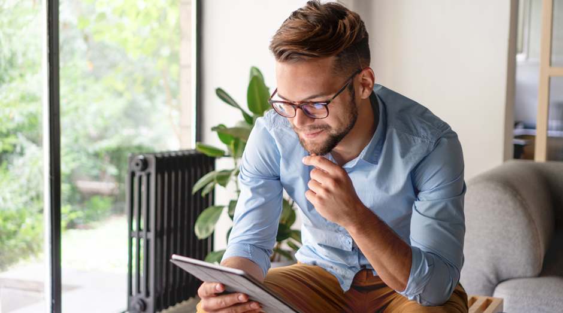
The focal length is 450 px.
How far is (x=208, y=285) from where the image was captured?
98cm

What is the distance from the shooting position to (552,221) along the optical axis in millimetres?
2092

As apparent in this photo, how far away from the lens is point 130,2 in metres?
2.87

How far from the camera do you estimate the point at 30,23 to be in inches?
73.3

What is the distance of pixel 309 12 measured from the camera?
1144mm

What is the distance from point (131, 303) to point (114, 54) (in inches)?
72.9

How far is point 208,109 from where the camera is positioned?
2.82m

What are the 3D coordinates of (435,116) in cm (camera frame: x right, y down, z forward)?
(42, -11, 123)

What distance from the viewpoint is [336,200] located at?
0.96m

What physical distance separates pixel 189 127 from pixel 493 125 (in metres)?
1.81

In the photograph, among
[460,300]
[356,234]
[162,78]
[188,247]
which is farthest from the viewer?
[162,78]

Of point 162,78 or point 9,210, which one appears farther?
point 162,78

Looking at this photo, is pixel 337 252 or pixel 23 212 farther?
pixel 23 212

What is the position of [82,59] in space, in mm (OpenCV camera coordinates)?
(-1359, -662, 3082)

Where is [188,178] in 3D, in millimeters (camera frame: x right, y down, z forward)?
(-478, 111, 2318)

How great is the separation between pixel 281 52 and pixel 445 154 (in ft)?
1.56

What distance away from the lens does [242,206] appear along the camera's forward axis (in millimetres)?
1265

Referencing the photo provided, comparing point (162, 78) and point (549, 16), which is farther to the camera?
point (162, 78)

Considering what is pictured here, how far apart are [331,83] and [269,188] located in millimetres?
370

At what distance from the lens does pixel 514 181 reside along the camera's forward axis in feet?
6.06

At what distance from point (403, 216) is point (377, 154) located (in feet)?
0.64

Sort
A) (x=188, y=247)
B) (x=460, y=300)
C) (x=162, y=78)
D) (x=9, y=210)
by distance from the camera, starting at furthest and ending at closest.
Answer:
(x=162, y=78)
(x=188, y=247)
(x=9, y=210)
(x=460, y=300)

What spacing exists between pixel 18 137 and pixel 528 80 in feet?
10.4
